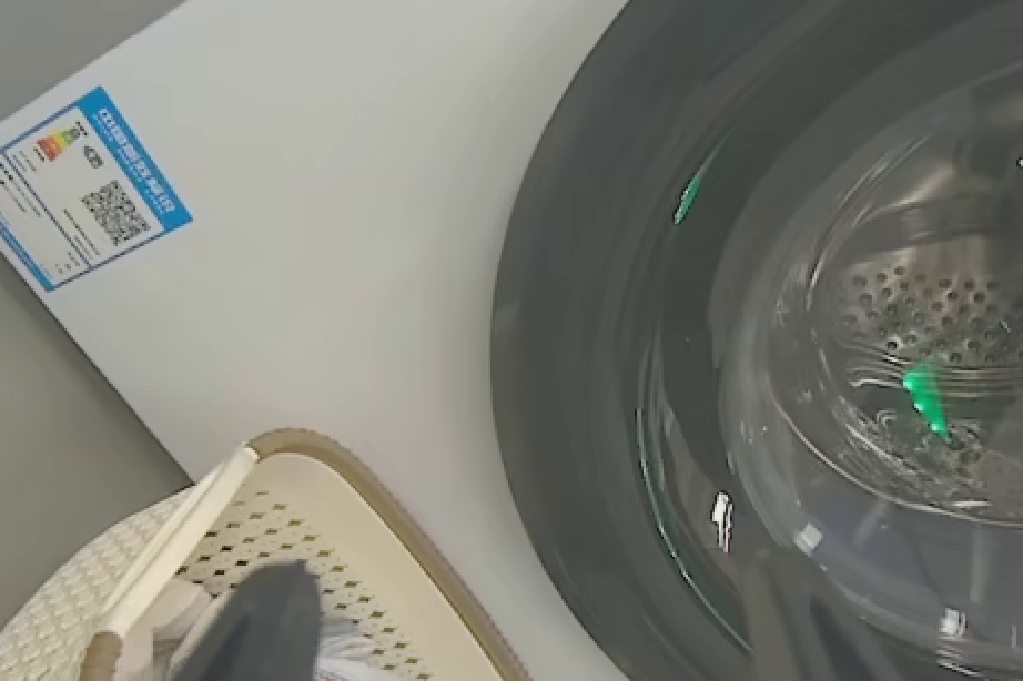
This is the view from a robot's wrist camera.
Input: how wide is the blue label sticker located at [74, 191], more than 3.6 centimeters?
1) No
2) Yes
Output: 2) Yes
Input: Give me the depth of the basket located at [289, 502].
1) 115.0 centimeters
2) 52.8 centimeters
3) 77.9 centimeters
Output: 2) 52.8 centimeters
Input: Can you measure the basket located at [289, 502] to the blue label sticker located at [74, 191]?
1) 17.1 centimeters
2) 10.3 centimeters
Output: 1) 17.1 centimeters
